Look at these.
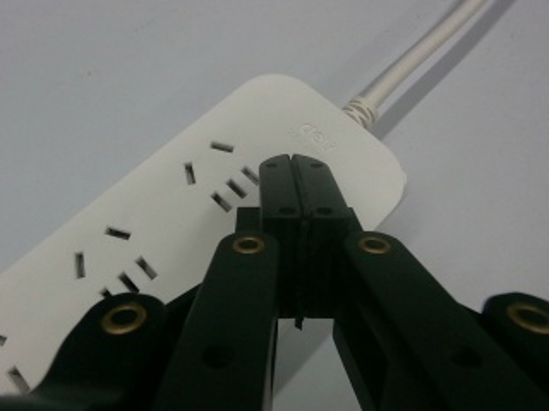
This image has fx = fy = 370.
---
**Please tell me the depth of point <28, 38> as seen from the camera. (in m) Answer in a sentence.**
The image puts point <28, 38> at a depth of 0.180 m.

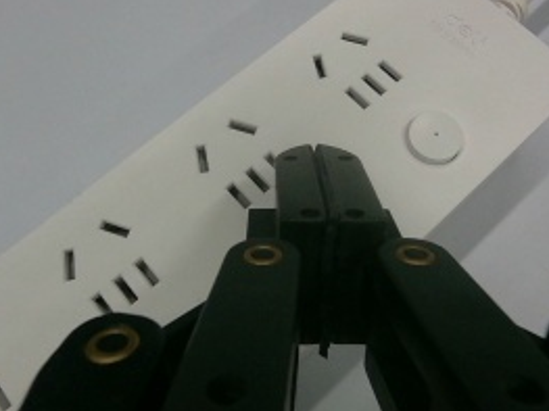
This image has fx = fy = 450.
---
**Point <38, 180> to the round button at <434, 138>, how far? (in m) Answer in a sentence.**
Measured in 3D, the distance from point <38, 180> to the round button at <434, 138> is 0.127 m.

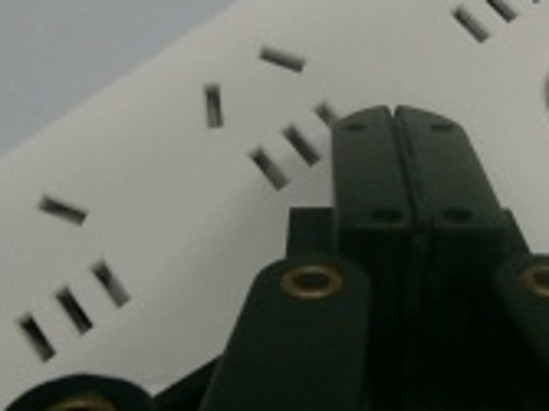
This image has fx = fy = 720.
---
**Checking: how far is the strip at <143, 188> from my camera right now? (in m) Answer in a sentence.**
The depth of the strip at <143, 188> is 0.114 m.

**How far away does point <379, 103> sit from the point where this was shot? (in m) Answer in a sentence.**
Seen from the camera, point <379, 103> lies at a depth of 0.115 m.

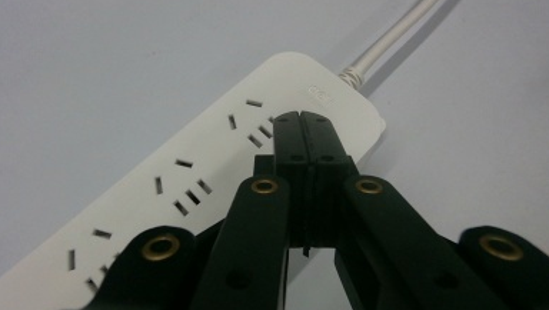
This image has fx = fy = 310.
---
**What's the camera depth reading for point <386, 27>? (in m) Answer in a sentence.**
The image puts point <386, 27> at a depth of 0.204 m.

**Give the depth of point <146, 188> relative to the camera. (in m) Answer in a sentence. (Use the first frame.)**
The estimated depth of point <146, 188> from the camera is 0.117 m.

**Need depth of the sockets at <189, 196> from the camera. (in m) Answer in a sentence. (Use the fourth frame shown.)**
From where the picture was taken, the sockets at <189, 196> are about 0.131 m away.

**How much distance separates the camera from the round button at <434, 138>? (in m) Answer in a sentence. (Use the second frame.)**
The z-distance from the camera to the round button at <434, 138> is 0.118 m.

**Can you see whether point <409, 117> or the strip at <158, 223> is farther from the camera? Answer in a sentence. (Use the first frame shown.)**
Checking point <409, 117> against the strip at <158, 223>, the farther from the camera turns out to be point <409, 117>.

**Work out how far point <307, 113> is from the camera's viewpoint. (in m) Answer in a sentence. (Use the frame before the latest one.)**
Measured from the camera, point <307, 113> is 0.116 m away.

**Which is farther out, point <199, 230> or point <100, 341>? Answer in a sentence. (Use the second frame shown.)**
Comparing point <199, 230> with point <100, 341>, the object at greater depth is point <199, 230>.

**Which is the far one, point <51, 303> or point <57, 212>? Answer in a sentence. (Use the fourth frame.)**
Of point <51, 303> and point <57, 212>, the more remote from the camera is point <57, 212>.

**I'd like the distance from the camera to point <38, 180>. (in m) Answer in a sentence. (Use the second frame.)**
The z-distance from the camera to point <38, 180> is 0.154 m.

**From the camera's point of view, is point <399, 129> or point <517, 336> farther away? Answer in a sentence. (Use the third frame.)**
Of point <517, 336> and point <399, 129>, the one with the larger depth is point <399, 129>.

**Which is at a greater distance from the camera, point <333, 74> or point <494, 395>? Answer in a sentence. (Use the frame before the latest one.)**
Of point <333, 74> and point <494, 395>, the more remote from the camera is point <333, 74>.

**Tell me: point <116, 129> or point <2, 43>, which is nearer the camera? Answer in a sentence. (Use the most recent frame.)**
Point <116, 129> and point <2, 43> differ in depth, and the closer of them is point <116, 129>.

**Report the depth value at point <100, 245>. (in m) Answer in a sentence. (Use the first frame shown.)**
The range from the camera to point <100, 245> is 0.109 m.

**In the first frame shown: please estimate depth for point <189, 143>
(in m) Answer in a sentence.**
Point <189, 143> lies at roughly 0.124 m from the camera.

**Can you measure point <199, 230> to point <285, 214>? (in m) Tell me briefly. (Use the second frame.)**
Straight-line distance, point <199, 230> to point <285, 214>: 0.038 m.

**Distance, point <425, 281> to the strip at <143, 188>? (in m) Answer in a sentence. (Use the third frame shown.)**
Taking depth into account, point <425, 281> and the strip at <143, 188> are 0.052 m apart.

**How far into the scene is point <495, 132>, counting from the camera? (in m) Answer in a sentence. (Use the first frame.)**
The camera is separated from point <495, 132> by 0.165 m.

